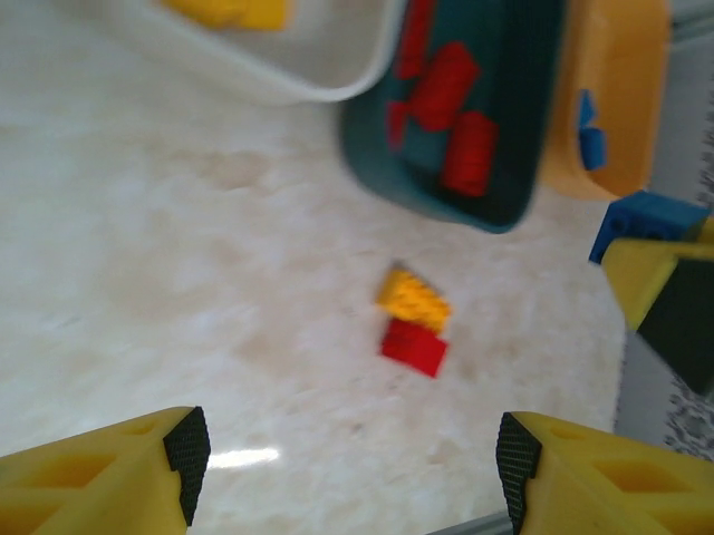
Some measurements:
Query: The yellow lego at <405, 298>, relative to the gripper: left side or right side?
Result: right
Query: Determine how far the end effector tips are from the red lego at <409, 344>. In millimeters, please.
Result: 242 millimeters
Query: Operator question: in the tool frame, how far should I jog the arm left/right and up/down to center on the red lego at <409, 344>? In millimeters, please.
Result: 43 millimeters right, 123 millimeters down
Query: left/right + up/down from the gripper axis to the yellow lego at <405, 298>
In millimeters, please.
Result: 40 millimeters right, 94 millimeters down
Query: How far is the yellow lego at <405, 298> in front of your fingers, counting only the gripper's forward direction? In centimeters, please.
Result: 22.5 centimeters
